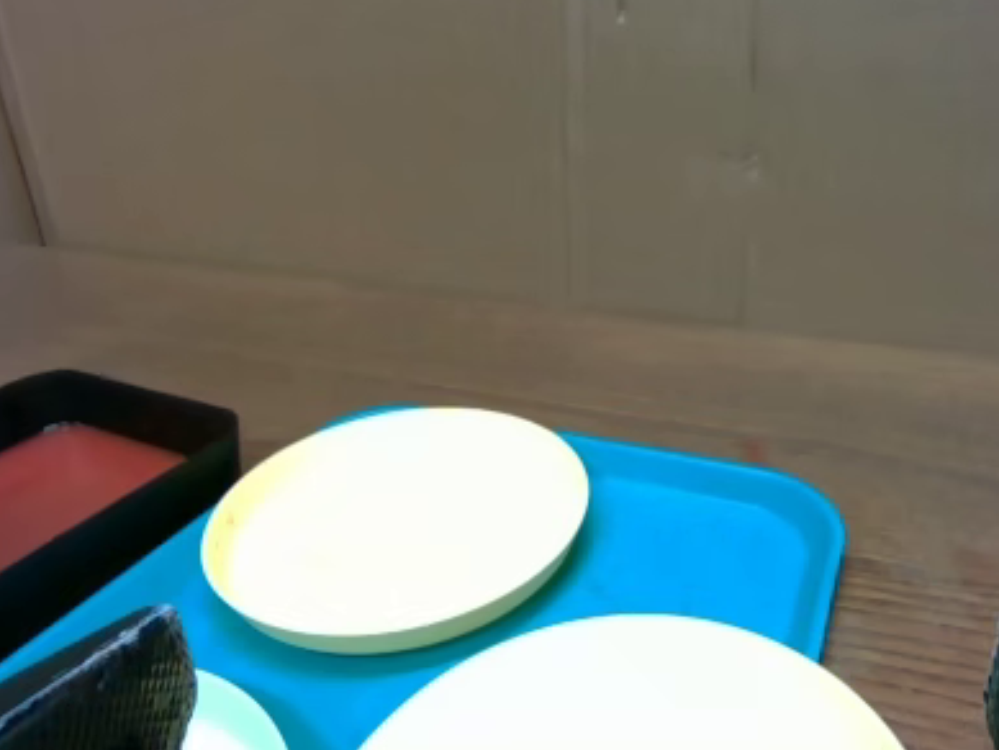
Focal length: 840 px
- How should I move, left or right, to get my gripper in line with the tray at (761, 527)? Reply in plain English.
- Relative to the end effector, the tray at (761, 527) falls on the right.
- With 40 cm more along my pointing direction, would I still be short of the tray at (761, 527)? Yes or no?
- No
